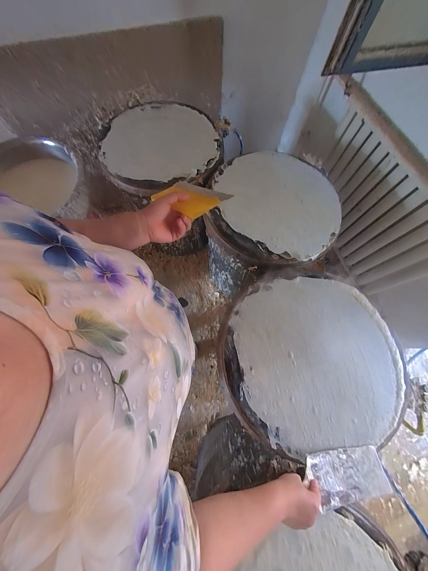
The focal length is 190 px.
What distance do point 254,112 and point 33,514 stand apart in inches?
80.60

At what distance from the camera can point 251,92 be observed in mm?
1281

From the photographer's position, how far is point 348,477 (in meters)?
0.498

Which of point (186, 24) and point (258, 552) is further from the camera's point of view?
point (186, 24)

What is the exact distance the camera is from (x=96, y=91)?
1181 millimetres

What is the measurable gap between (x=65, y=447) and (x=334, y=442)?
670 mm

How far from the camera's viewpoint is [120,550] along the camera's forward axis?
0.151 metres

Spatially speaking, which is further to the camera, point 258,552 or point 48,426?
point 258,552

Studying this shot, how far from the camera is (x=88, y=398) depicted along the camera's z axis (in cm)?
16.7

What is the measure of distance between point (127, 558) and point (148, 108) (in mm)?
1432

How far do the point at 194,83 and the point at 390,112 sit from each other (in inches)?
45.59

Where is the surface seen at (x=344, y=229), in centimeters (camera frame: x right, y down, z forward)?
(84.4, -36.2, 125.1)

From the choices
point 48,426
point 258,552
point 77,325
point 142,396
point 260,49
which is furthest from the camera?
point 260,49

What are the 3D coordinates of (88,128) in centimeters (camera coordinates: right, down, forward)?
(-81.3, -101.5, 125.2)

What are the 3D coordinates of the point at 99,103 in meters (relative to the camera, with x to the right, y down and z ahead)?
(-0.726, -1.153, 1.223)

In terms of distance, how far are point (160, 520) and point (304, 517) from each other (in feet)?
1.148

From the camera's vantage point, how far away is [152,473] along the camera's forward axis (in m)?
0.209

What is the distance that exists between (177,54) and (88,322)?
5.597 ft

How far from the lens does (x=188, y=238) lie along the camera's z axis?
1352mm

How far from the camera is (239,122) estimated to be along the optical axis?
1578mm

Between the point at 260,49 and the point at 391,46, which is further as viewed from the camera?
the point at 260,49

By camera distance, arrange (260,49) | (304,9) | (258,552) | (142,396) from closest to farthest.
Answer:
(142,396)
(258,552)
(304,9)
(260,49)

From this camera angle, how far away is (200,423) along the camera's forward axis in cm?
116.2
